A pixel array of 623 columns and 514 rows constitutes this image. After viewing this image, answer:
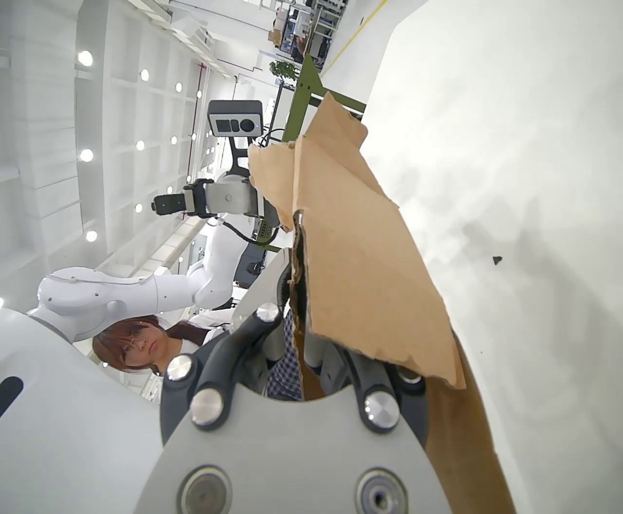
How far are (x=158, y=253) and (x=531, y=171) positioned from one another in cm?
680.4

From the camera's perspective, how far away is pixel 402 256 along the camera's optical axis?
0.334ft

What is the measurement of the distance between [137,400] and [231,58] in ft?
25.104

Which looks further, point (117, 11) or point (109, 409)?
point (117, 11)

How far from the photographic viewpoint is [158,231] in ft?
19.285

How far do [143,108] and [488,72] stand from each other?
627.7 cm

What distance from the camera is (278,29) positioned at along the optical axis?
14.680 feet

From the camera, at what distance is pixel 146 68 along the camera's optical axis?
4.370 meters

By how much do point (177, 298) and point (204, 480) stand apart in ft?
1.828

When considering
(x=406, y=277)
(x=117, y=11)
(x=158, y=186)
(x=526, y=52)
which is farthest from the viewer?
(x=158, y=186)

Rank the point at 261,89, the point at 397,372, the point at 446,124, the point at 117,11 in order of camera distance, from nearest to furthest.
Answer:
the point at 397,372, the point at 446,124, the point at 117,11, the point at 261,89

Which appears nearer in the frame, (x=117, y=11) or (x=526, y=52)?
(x=526, y=52)

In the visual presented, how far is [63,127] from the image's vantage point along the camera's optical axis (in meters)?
3.350

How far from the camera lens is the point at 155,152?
5294mm

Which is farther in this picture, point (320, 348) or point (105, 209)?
point (105, 209)

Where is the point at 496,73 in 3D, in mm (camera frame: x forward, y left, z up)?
(211, -197, 177)

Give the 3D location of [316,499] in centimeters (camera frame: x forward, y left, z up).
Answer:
(4.3, -0.3, -5.0)

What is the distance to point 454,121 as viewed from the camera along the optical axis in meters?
0.262

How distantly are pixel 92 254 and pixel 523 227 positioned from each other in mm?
5893

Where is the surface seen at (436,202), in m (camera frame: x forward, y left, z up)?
(0.270, -0.159, 0.055)

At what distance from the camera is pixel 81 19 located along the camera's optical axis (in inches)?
116.59

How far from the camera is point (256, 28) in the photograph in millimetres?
4714

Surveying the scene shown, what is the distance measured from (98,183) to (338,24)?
17.653 ft
